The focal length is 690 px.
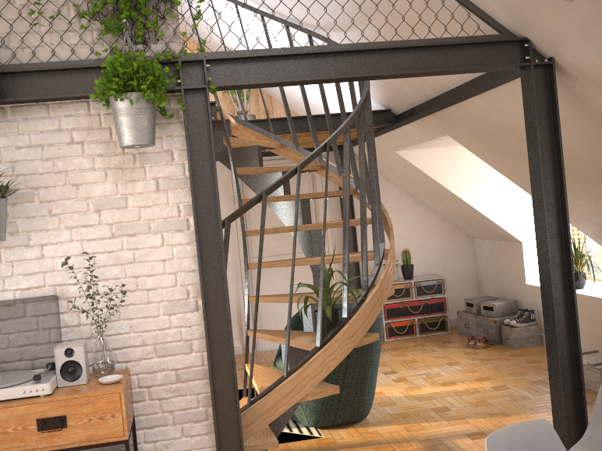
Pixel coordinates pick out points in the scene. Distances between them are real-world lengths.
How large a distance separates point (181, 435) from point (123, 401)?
0.61 meters

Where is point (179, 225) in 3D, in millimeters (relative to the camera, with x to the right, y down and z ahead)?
(-630, 0, 3574)

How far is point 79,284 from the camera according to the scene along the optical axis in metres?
3.35

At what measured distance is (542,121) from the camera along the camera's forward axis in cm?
388

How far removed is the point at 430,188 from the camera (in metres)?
7.89

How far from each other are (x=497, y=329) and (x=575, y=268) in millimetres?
1135

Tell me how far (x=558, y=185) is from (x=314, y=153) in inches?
54.2

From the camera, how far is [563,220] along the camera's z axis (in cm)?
389

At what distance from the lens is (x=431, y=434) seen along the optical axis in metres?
4.95

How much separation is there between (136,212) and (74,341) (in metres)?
0.71

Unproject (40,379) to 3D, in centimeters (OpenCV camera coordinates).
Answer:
(-117, 69, 308)

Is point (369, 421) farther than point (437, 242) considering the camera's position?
No

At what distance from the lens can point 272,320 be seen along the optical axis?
27.7 feet

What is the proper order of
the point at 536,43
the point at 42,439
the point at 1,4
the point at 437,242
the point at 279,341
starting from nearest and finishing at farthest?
the point at 42,439, the point at 1,4, the point at 536,43, the point at 279,341, the point at 437,242

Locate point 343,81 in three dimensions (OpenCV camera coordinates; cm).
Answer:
(23, -78, 372)

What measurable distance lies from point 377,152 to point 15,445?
5580 mm

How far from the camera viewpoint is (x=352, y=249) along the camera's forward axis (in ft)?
28.0

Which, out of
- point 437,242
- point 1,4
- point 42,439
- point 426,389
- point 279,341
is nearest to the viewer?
point 42,439

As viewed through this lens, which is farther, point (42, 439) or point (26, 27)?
point (26, 27)

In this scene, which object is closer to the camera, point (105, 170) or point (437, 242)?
point (105, 170)

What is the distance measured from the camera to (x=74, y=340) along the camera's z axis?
11.4ft

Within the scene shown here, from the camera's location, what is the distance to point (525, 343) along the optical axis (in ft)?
24.1

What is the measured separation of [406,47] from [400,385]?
3.58 m
